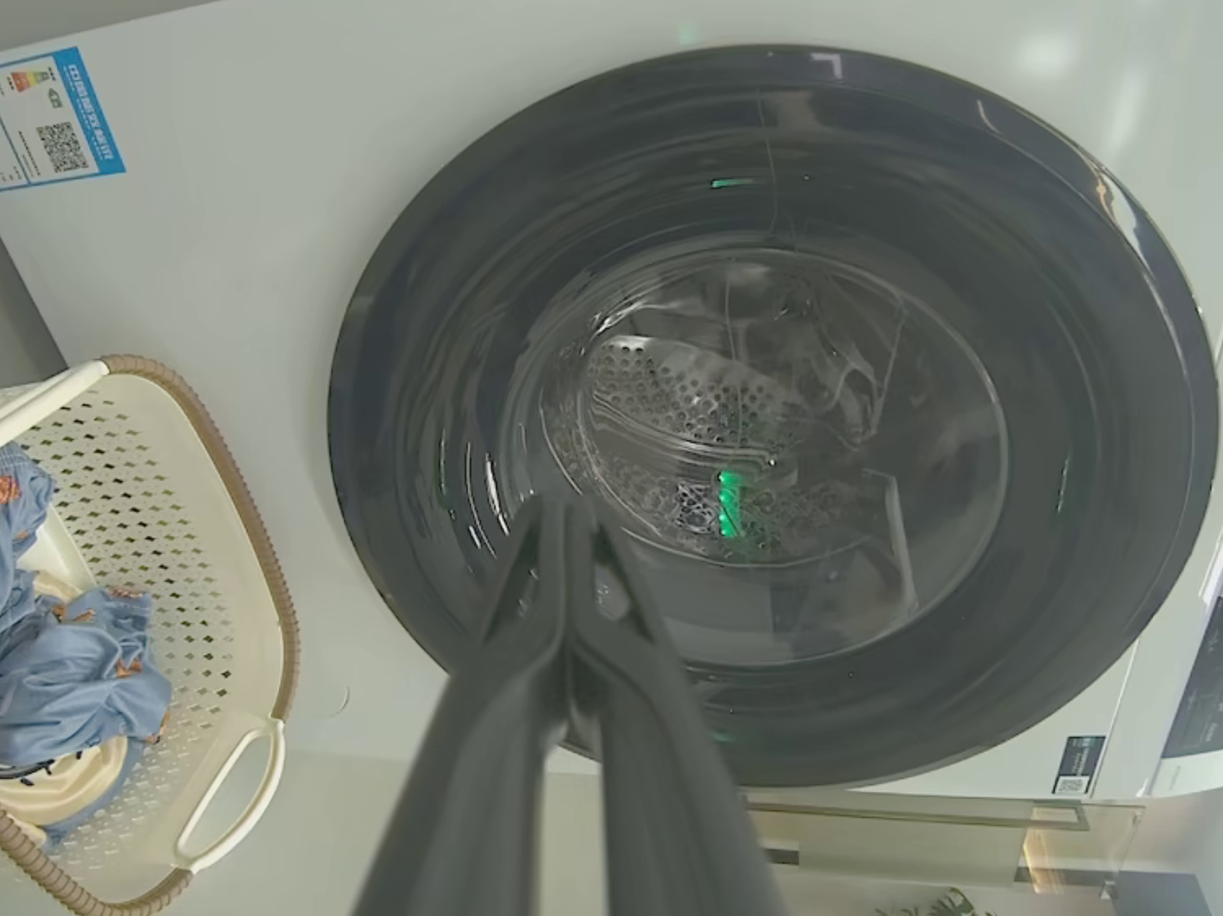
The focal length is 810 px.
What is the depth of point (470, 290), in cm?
44.8
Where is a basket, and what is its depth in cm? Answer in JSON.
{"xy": [152, 527], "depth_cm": 56.2}
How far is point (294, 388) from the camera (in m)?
0.521
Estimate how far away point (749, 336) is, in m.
0.504
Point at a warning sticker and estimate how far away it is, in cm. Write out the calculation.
Pixel: (22, 106)
Edges: (14, 62), (43, 183)
Size in the image = √((43 − 14)² + (183 − 62)²) = 124 px
Physical size ≈ 6.7 cm
Distance = focal length × physical size / size in the image = 810 × 6.7 / 124 = 43.8 cm
